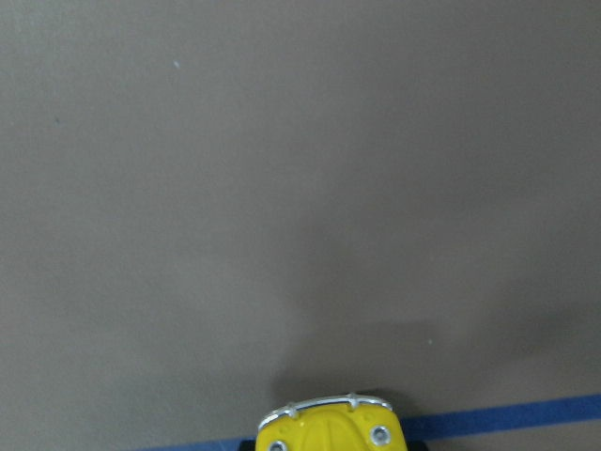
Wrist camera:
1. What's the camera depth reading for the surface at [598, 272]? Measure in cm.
15.0cm.
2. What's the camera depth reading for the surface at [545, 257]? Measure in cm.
15.0cm.
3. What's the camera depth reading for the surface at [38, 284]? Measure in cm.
15.8cm.
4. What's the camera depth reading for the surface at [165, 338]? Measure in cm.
16.0cm.
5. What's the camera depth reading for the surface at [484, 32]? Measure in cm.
13.7cm.
